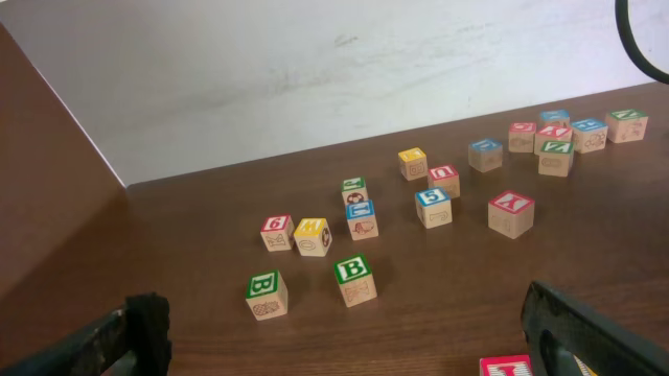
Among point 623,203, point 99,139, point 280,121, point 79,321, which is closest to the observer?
point 623,203

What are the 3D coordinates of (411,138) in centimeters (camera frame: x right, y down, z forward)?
(12.9, -8.6, 57.8)

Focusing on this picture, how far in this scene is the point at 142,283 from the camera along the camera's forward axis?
1.345 feet

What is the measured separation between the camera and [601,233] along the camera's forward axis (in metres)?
0.31

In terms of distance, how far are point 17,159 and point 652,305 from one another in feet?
2.63

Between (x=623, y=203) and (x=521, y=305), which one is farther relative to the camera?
(x=623, y=203)

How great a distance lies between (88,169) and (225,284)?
469 millimetres

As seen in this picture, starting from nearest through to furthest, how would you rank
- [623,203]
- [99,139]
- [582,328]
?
[582,328], [623,203], [99,139]

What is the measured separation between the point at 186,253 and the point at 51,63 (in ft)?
1.51

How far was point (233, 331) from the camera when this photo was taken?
0.31 m

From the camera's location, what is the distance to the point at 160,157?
2.216 feet

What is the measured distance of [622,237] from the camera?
301 mm

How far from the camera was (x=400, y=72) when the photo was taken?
0.56 metres

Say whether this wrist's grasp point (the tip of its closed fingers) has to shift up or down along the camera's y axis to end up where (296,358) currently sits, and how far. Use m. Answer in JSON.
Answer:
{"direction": "down", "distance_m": 0.104}

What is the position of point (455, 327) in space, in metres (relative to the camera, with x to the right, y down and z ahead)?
(0.094, 0.109, 0.266)

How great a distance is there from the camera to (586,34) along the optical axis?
0.51 metres

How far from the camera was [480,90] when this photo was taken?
1.858ft

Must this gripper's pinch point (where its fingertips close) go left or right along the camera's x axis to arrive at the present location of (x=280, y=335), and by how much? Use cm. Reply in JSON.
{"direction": "left", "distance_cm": 4.7}

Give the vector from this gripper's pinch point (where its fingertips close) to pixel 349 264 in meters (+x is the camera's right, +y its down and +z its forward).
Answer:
(0.014, 0.035, 0.214)

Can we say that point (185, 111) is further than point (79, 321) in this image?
Yes

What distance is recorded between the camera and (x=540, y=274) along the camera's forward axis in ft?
0.95

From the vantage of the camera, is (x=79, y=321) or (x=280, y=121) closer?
(x=79, y=321)

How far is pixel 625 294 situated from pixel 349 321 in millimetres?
215

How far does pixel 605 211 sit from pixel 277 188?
0.41 meters

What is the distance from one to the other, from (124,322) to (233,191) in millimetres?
504

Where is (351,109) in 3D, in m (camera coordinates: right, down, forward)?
(0.029, -0.141, 0.599)

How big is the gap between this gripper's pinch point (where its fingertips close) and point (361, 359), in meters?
0.19
